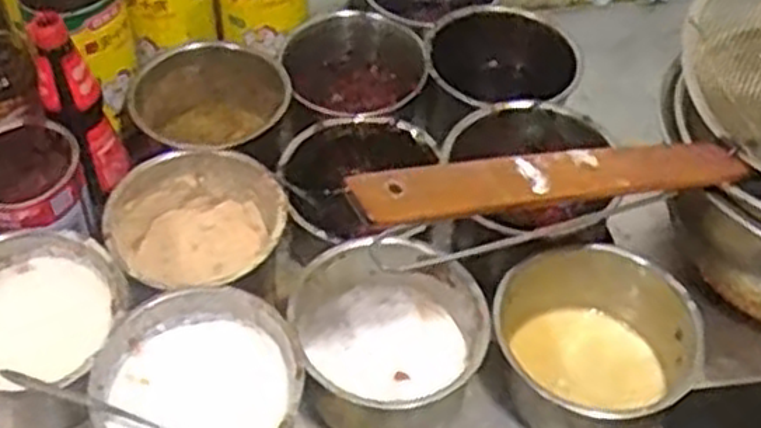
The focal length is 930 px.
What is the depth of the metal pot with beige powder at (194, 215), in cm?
84.4
